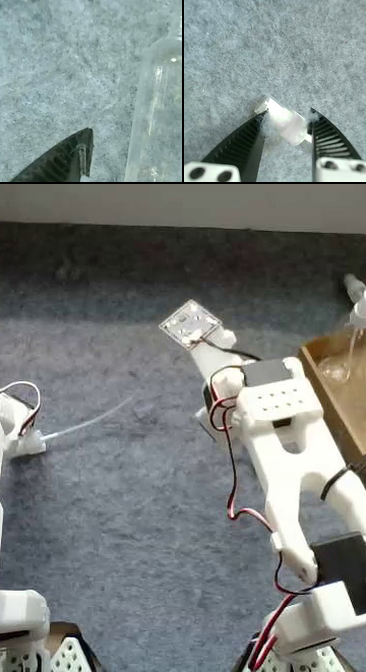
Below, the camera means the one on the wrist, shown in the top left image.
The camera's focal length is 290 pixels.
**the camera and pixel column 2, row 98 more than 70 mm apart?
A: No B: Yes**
B

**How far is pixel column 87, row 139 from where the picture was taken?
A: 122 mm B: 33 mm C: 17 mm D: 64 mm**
A

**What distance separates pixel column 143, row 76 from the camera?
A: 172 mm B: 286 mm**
A

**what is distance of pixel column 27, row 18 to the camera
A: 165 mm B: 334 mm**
A

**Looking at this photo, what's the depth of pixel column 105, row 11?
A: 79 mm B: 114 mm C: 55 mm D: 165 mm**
D

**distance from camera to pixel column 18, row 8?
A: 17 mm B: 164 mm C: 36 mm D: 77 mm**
B

